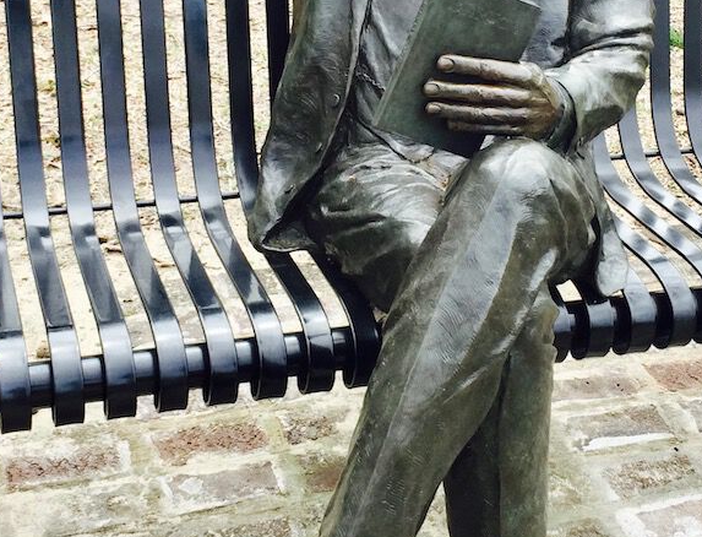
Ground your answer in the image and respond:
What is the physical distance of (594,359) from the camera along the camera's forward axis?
4532 millimetres

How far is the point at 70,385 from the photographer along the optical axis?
3074 mm

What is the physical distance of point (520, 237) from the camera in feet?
9.46

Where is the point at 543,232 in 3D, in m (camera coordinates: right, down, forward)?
(0.35, -0.07, 2.92)

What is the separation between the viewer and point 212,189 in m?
3.84

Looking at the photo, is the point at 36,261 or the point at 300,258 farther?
the point at 300,258

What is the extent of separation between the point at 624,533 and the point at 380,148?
1.07m

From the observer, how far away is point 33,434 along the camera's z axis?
4025mm

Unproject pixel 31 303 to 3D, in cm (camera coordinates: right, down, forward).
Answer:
(-93, 10, 462)

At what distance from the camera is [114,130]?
12.5ft

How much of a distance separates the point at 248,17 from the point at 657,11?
53.0 inches

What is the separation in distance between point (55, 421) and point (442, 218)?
86 centimetres

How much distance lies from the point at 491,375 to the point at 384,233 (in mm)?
505

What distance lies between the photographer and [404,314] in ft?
9.46

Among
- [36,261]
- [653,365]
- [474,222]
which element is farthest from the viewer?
[653,365]

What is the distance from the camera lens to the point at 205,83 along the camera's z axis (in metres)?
3.84

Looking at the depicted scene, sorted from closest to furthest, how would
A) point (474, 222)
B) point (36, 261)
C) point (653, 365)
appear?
point (474, 222) → point (36, 261) → point (653, 365)

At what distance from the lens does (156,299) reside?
3.31 meters

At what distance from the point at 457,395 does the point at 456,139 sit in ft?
2.06

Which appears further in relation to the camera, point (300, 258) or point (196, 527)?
point (300, 258)

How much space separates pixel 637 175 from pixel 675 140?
16 centimetres

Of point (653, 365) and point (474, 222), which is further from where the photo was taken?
point (653, 365)

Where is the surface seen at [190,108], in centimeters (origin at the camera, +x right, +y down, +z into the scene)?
(-39, -38, 381)
